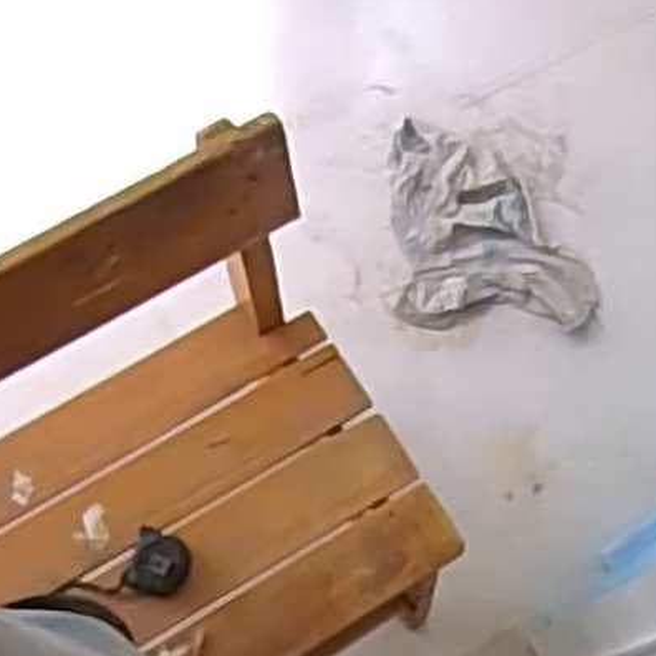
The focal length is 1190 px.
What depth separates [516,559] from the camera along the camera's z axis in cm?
173.8

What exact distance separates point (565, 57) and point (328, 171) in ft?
1.63

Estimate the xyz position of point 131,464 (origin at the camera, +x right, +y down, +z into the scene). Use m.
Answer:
(-0.227, 0.158, 1.370)

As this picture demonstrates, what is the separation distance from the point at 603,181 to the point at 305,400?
0.87m

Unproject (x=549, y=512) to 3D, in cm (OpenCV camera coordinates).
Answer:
(32.8, 27.4, 176.1)

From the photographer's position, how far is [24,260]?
1.05 meters

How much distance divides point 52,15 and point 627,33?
3.295 feet

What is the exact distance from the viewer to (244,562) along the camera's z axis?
4.343 ft

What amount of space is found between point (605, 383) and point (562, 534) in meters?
0.25

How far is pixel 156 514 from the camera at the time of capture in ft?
4.40

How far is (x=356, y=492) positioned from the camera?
1.35 meters

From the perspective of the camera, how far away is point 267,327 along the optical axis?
1.44 m

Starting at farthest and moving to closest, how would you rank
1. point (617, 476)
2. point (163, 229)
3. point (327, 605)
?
1. point (617, 476)
2. point (327, 605)
3. point (163, 229)

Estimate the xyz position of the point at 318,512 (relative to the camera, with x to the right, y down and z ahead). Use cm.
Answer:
(-1.0, 21.0, 134.8)

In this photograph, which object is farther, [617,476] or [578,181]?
[578,181]

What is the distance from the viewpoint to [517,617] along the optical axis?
1.71 meters

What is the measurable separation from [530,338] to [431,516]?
565mm

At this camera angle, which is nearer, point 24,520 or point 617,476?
point 24,520

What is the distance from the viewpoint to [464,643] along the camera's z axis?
5.647 ft

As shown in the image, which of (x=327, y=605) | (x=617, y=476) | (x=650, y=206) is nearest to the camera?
(x=327, y=605)

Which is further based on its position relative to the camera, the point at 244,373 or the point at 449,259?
the point at 449,259

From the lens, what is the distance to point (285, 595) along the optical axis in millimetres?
1306

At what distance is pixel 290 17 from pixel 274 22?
0.099 ft
